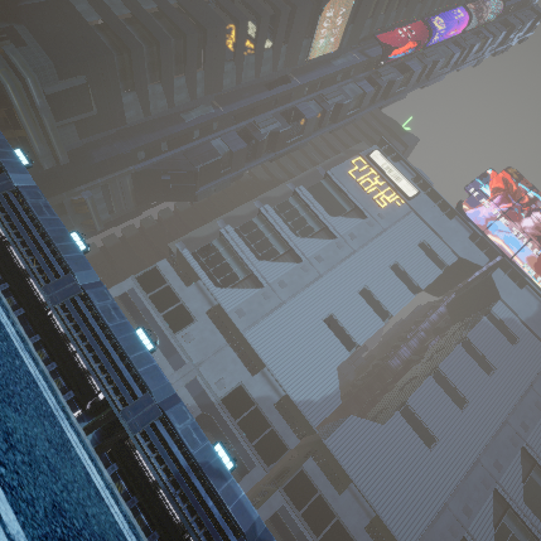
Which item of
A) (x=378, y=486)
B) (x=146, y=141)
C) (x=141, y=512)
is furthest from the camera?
(x=146, y=141)

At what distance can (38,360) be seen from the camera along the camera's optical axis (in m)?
6.43

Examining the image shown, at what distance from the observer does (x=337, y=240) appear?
51.5 metres

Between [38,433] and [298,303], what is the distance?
43190mm

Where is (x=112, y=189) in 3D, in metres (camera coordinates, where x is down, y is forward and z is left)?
(-9.06, 45.65, 17.05)

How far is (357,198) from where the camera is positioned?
55.0 meters

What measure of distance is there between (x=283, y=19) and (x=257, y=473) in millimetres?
47555

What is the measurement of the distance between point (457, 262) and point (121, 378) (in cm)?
5051

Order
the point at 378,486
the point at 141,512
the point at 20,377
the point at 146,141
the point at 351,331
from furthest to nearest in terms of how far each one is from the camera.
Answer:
the point at 351,331
the point at 146,141
the point at 378,486
the point at 141,512
the point at 20,377

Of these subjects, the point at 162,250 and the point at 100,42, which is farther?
the point at 162,250

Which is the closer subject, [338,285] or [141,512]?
[141,512]

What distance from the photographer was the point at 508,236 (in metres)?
56.5

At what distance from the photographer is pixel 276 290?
47.2 m

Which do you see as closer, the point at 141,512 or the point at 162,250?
the point at 141,512

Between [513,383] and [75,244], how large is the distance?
49225 mm

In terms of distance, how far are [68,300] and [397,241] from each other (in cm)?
4412

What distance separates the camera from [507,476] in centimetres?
4226

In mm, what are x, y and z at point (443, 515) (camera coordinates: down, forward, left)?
(23696, 39834, -17018)

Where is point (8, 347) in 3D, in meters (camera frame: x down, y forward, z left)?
(0.87, 5.17, 3.05)

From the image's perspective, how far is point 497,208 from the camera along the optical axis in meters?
58.5

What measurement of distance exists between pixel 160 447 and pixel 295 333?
3057 cm

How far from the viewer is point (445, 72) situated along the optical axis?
231ft

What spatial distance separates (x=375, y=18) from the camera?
5426 cm
